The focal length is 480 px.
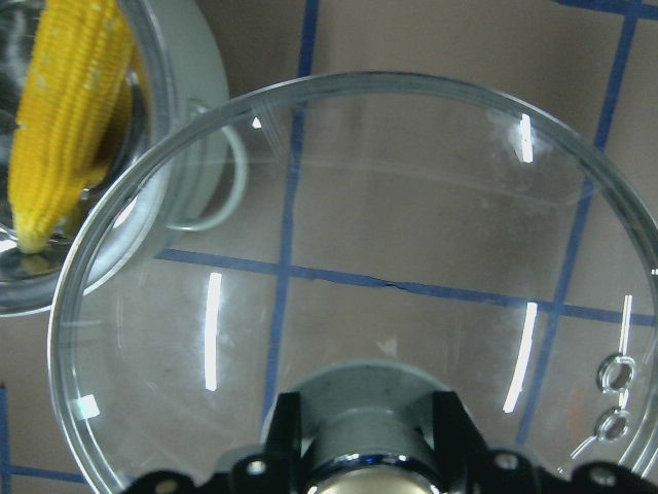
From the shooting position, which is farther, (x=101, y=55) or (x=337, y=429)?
(x=101, y=55)

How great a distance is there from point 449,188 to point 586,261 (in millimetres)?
132

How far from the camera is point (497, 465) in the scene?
0.11 metres

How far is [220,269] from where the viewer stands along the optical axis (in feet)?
1.26

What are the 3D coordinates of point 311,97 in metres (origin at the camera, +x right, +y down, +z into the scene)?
(-0.009, -0.057, 0.185)

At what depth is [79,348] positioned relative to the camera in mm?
199

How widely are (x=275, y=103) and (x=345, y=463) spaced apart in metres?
0.13

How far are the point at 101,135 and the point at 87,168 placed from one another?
0.02m

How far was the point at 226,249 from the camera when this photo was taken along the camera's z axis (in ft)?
1.25

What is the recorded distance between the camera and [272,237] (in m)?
0.38

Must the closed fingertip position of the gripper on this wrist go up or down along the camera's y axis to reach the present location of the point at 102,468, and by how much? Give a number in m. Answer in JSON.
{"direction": "down", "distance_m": 0.031}

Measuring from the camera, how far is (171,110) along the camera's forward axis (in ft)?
0.81

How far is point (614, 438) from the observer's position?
211 millimetres

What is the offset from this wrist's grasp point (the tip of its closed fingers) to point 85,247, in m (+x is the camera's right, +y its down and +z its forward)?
(-0.109, -0.059, 0.027)

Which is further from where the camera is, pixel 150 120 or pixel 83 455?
pixel 150 120

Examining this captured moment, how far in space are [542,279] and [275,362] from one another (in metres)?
0.23

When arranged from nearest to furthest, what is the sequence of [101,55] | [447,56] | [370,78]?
[370,78] < [101,55] < [447,56]

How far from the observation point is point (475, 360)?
0.40 metres

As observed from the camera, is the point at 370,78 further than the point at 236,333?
No

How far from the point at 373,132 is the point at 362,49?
0.08 m

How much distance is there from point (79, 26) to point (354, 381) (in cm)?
25.4

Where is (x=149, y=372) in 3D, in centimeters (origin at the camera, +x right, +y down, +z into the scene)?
(-14.3, 9.9, 36.6)

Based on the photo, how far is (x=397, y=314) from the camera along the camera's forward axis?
404 millimetres

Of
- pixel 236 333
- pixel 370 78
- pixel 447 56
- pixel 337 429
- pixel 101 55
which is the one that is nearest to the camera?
pixel 337 429

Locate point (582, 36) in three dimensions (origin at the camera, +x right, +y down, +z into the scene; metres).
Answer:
(0.185, -0.156, 0.355)

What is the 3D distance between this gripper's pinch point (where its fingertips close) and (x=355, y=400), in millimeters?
21

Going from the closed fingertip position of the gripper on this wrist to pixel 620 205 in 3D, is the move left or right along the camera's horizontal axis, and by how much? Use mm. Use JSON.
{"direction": "right", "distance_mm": 105}
